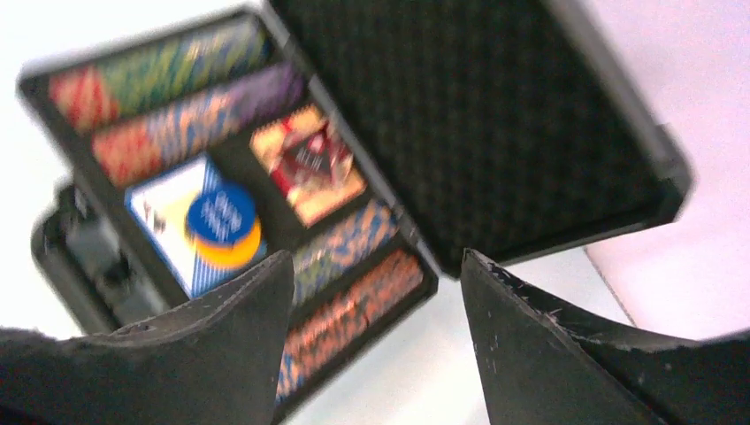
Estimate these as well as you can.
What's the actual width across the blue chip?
Approximately 5 cm.
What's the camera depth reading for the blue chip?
29 cm, roughly.
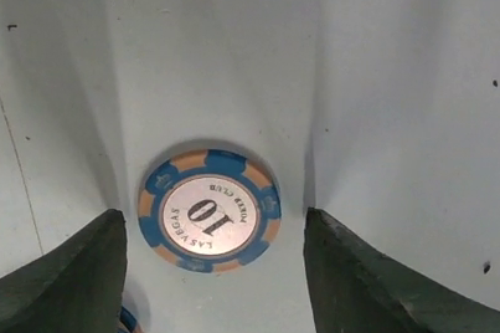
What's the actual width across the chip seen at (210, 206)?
Approximately 4 cm.
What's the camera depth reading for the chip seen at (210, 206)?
15 cm, roughly.
